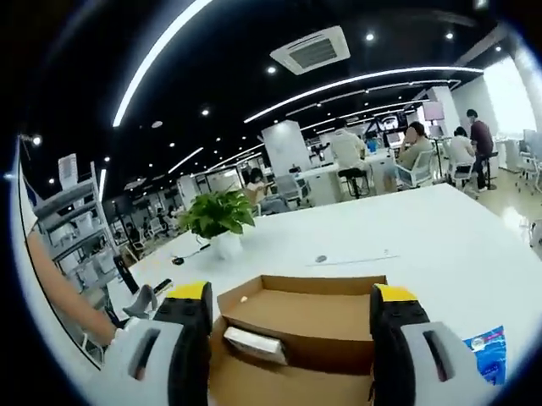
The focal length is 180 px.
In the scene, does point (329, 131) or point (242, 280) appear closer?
point (242, 280)

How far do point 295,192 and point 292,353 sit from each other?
11.067 ft

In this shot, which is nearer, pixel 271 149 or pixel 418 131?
pixel 418 131

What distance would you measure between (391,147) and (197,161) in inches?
213.28

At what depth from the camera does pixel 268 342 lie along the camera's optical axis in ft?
0.76

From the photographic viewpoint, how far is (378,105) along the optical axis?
4.13 meters

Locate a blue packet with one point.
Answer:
[487, 351]

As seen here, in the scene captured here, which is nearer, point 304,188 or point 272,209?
point 272,209

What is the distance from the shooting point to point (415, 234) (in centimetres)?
47.1

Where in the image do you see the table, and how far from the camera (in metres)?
(406, 236), 0.483 metres

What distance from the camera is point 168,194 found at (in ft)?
16.87

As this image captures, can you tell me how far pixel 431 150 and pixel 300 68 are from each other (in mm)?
2202

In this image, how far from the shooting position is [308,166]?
5.38 meters

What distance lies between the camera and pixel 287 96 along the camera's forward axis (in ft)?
11.33

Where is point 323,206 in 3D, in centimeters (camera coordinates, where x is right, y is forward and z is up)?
(23.6, 109.9, 0.0)

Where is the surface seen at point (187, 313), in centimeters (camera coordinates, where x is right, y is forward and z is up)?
(-4.8, 6.6, -5.2)

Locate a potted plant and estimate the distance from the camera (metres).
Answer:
(216, 216), 0.715 metres

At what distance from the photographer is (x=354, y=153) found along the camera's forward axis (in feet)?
7.71

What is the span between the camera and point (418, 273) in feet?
1.05

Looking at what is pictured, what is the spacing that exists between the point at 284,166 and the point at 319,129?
1.63m
